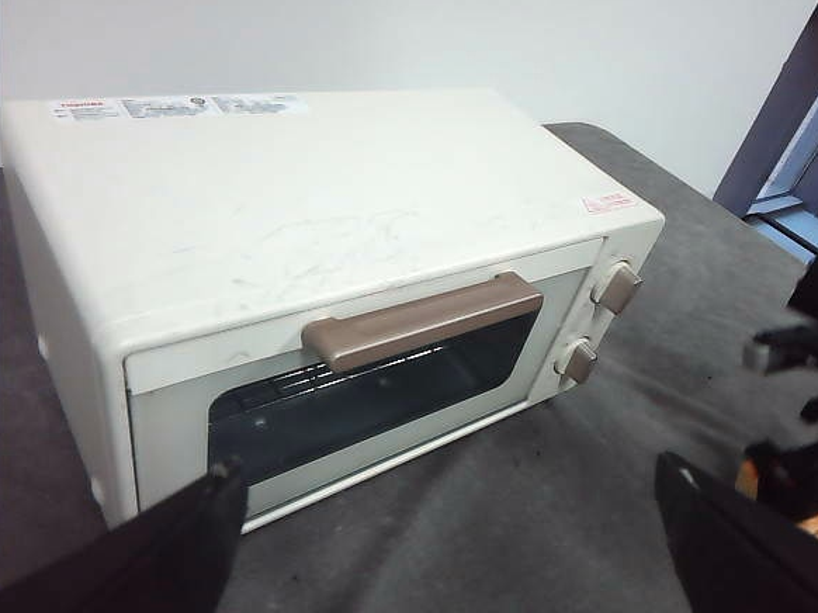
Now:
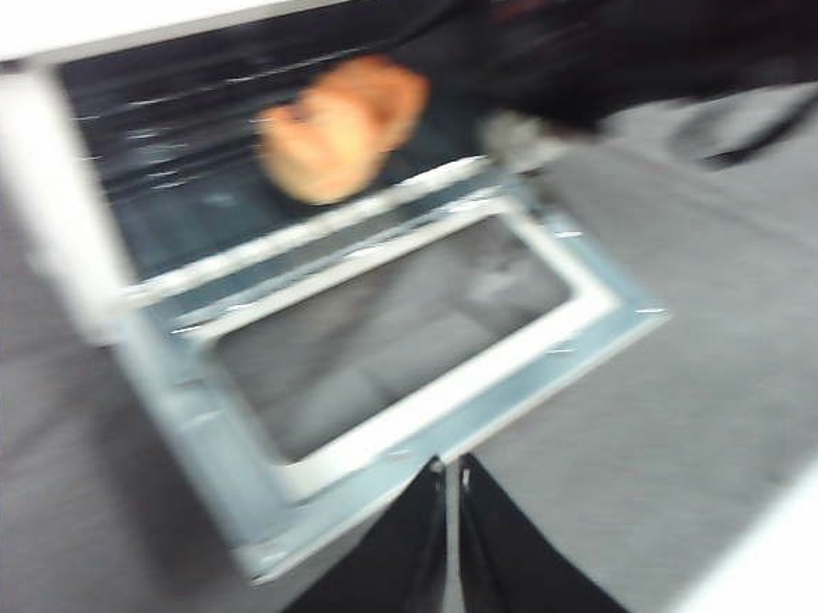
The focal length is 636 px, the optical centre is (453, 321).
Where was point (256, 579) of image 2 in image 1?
out of view
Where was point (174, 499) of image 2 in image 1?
out of view
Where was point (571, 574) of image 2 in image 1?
on the gripper
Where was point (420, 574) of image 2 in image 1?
on the gripper
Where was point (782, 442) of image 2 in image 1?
out of view
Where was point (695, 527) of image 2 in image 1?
out of view
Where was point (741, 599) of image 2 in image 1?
out of view
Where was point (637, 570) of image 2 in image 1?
out of view
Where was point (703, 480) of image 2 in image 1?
out of view
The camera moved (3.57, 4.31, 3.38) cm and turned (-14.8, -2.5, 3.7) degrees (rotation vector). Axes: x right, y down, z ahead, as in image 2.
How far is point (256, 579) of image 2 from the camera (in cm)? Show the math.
Match in image 1: out of view, so can't triangulate
Depth by eye ≈ 31.5 cm
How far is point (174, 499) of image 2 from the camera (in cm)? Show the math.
Match in image 1: out of view, so can't triangulate
Depth by eye ≈ 33.0 cm
